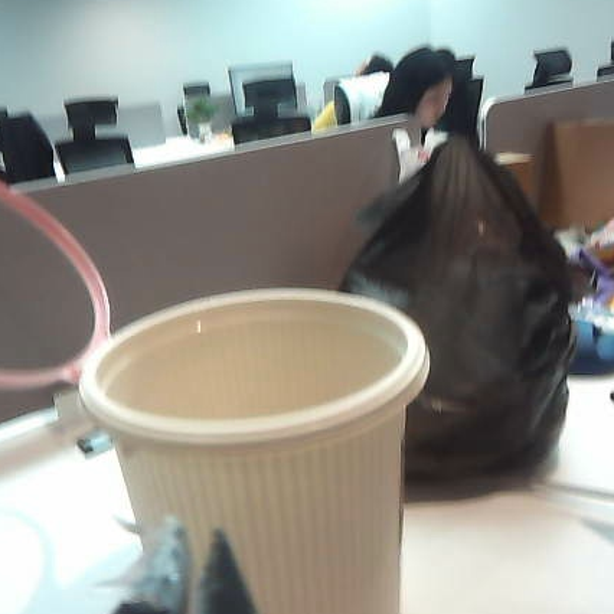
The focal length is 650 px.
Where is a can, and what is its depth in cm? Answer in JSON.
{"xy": [283, 506], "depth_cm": 39.4}
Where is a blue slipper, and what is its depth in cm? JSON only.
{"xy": [600, 349], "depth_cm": 91.9}
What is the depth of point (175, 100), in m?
5.601
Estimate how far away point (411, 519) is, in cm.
67.8
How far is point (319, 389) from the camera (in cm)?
57.8
